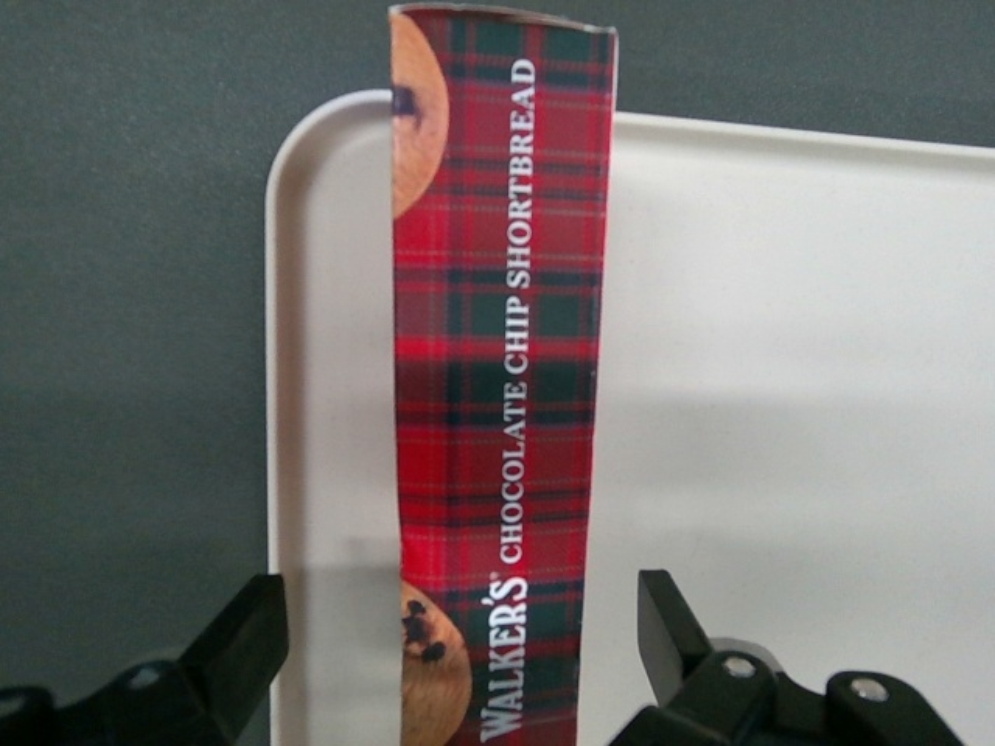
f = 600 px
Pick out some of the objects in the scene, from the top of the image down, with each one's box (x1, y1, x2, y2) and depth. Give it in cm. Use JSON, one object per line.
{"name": "red tartan shortbread box", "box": [390, 5, 616, 746], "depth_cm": 10.4}
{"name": "white plastic tray", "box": [267, 92, 995, 746], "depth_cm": 21.3}

